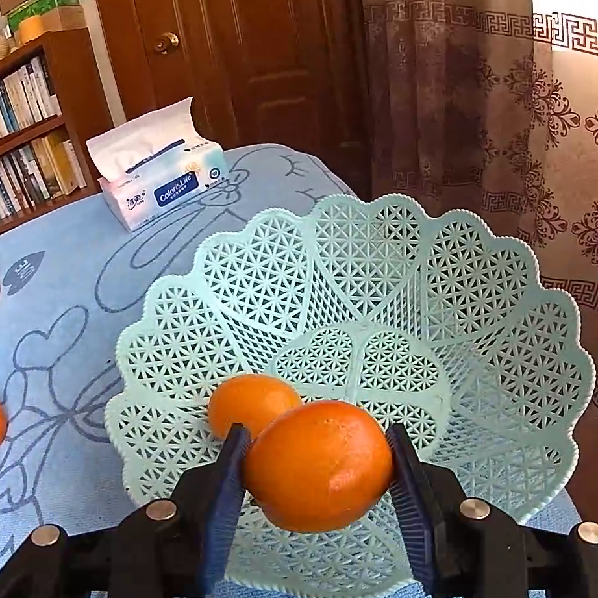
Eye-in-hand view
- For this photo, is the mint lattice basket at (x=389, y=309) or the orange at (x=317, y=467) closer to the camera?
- the orange
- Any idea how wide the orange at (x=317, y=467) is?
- 1.5 in
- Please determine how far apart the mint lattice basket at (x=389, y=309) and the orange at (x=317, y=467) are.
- 6.2 in
